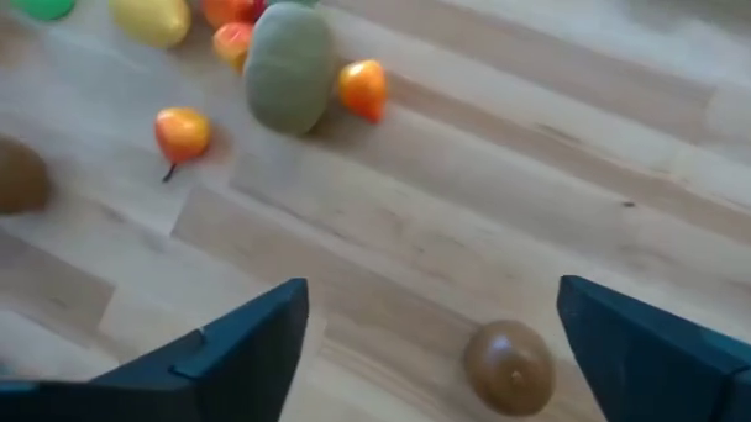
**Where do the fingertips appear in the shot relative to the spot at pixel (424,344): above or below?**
Above.

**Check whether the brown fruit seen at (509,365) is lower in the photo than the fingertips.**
Yes.

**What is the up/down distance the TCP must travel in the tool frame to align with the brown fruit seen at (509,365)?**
8.4 cm down.

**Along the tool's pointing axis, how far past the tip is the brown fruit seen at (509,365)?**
6.9 cm.

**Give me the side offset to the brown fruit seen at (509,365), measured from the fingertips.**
4.4 cm to the right.

